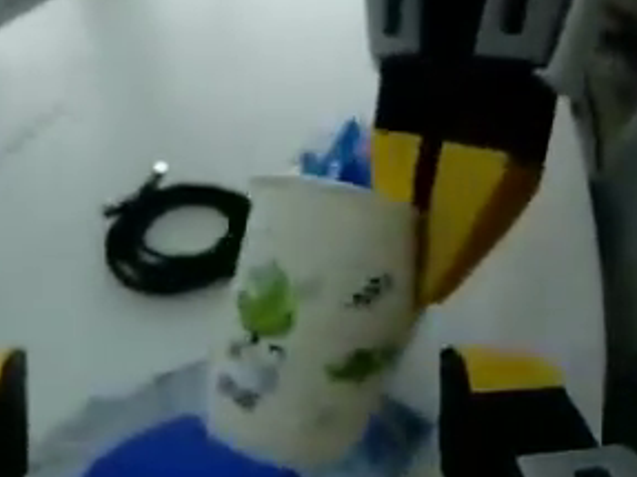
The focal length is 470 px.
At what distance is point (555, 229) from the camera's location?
28.9 centimetres

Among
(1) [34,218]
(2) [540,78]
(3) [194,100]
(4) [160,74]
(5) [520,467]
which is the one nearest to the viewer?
(5) [520,467]

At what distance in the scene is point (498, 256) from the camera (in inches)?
11.11

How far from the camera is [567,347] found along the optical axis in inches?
9.08

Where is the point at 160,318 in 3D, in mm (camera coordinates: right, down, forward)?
(-94, 51, 275)

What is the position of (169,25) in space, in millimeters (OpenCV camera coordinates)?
(-230, -336, 666)

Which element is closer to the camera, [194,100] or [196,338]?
[196,338]

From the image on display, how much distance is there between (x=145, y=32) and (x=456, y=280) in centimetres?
69.5

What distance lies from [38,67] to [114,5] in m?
0.296

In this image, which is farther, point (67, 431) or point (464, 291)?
point (464, 291)

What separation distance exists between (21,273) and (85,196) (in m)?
0.094

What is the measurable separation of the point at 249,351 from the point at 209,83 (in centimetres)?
42.4

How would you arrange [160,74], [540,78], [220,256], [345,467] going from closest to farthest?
[540,78] → [345,467] → [220,256] → [160,74]

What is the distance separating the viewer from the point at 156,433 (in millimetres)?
210

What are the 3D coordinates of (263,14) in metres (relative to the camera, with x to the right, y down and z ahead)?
(-0.074, -0.327, 0.634)

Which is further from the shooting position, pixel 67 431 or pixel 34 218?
pixel 34 218

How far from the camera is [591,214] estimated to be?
293 mm

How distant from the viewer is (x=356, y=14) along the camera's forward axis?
0.592 metres

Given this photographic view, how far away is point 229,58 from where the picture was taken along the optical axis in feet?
1.753

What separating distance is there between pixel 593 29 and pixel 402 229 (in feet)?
0.234

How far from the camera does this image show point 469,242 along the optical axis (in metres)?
0.119

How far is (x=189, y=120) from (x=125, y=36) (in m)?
0.350

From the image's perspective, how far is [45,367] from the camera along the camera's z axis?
0.249 metres
